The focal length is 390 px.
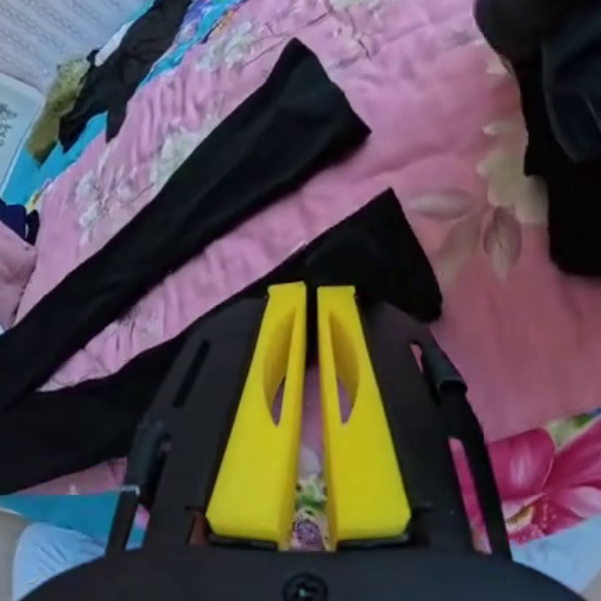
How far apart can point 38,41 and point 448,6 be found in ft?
7.043

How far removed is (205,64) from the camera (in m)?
0.619

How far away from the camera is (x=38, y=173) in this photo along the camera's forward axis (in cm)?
122.3

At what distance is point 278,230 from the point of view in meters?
0.365

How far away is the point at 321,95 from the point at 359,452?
392mm

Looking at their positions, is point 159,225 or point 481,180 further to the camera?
point 159,225

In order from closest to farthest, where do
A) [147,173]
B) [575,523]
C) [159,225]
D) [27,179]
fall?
[575,523] < [159,225] < [147,173] < [27,179]

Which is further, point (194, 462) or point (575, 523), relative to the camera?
point (575, 523)

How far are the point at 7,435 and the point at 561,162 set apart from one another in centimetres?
88.8

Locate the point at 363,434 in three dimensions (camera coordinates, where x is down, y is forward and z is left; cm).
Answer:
(2.6, 7.3, -1.2)

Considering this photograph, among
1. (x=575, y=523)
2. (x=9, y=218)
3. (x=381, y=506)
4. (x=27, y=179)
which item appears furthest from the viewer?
(x=27, y=179)

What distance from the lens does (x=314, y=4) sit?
49.2 cm

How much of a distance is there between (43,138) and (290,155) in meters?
1.387

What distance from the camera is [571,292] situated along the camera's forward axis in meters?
0.208

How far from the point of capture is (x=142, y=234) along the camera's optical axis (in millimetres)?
505

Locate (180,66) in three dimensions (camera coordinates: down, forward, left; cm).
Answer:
(-49.3, 71.3, 25.6)

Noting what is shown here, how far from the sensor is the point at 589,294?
201 millimetres

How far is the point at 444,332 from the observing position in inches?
9.80

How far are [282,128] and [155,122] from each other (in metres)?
0.395

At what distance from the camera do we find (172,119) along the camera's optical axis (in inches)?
24.41

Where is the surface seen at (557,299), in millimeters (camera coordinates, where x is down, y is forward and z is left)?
(0, 213, -161)

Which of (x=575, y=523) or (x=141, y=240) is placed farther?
(x=141, y=240)
